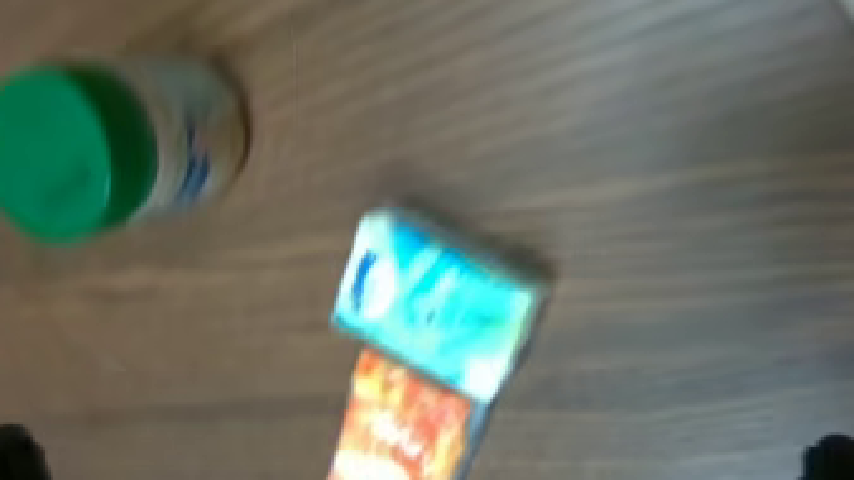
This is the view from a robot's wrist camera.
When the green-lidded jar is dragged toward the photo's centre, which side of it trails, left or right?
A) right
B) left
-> B)
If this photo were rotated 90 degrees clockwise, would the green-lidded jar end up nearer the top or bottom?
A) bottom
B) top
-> B)
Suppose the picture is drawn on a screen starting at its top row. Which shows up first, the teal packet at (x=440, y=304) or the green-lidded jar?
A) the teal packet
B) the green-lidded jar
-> B)
